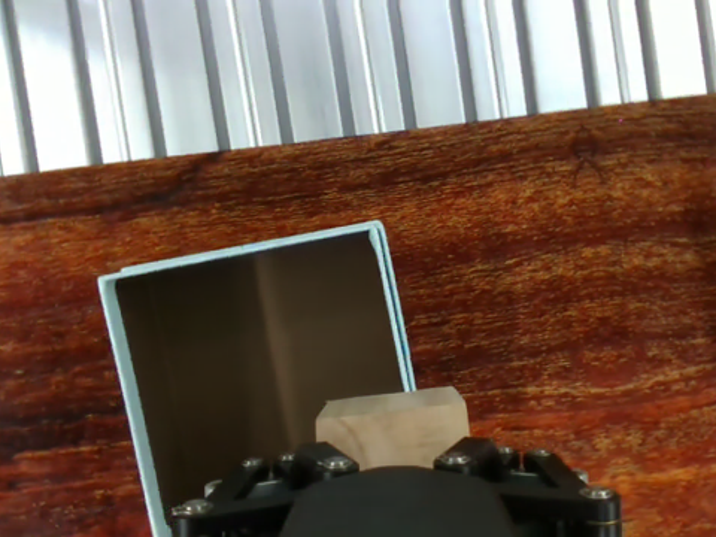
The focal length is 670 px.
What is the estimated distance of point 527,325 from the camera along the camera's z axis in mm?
437

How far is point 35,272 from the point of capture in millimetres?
443

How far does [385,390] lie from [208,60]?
239mm

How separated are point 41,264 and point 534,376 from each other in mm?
325

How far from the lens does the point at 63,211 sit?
1.450 feet

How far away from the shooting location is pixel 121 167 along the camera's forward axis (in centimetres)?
44.1

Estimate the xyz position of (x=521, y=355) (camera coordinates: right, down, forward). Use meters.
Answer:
(0.107, 0.057, 0.437)

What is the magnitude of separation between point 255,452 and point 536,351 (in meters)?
0.193

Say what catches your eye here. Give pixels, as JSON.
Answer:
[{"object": "cube", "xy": [391, 422]}]

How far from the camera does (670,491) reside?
1.429ft

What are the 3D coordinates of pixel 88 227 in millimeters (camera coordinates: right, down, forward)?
(-170, -26, 442)

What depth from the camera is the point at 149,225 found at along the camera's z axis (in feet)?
1.447

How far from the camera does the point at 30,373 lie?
0.443 metres

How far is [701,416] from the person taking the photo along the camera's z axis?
1.427ft

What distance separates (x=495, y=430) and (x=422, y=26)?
268 mm
